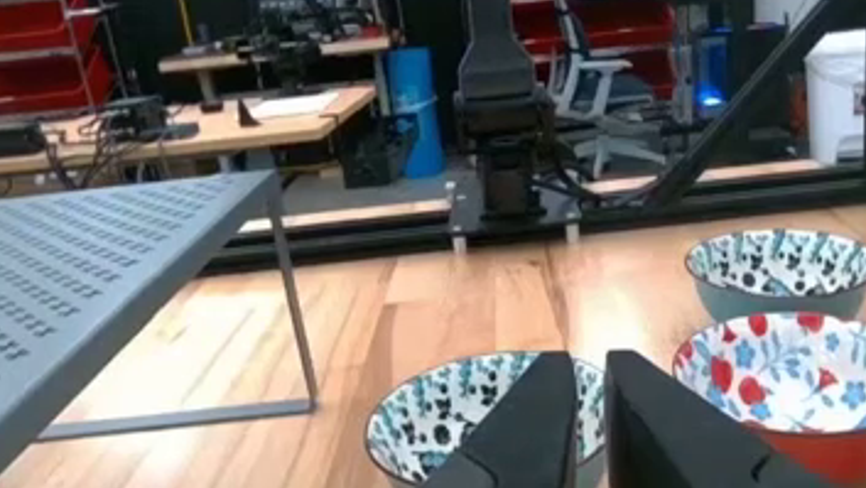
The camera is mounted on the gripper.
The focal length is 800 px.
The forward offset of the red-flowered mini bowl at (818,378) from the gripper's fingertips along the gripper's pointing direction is twenty-eight centimetres.
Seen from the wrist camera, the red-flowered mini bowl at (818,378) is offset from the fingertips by fifteen centimetres to the right.
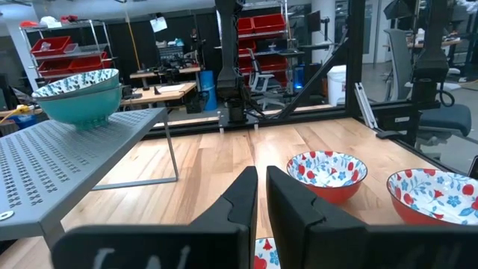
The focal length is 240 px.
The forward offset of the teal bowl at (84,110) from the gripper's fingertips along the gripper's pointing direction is twenty-three centimetres.
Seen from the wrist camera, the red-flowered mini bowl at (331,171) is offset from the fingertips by fifteen centimetres to the right.
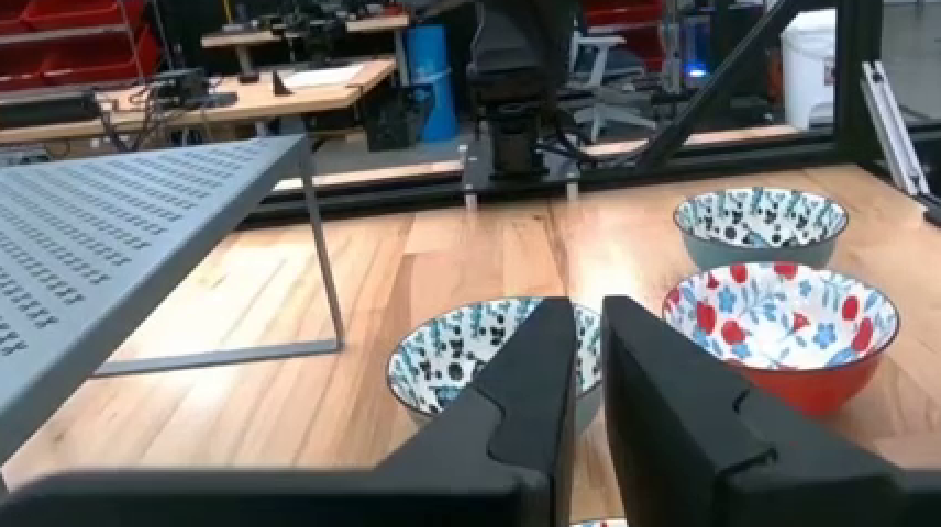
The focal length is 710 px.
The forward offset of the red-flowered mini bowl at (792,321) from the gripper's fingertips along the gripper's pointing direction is twenty-eight centimetres.
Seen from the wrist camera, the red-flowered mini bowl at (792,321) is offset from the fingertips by fifteen centimetres to the right.
